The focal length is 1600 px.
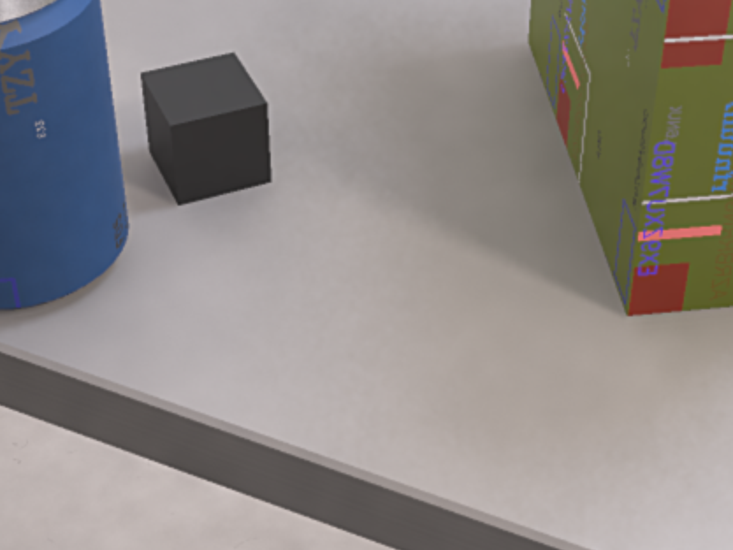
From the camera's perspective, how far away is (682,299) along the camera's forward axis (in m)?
0.52

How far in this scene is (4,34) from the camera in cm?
45.6

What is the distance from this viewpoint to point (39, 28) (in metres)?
0.46

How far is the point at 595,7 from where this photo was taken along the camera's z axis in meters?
0.53

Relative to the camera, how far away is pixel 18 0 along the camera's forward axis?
0.45m

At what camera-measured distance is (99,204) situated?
0.51 m

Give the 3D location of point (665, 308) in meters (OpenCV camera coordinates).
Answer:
(0.098, 0.011, 0.518)

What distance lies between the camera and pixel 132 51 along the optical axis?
63.9cm

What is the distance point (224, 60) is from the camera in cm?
57.2

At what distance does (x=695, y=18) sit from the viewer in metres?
0.45
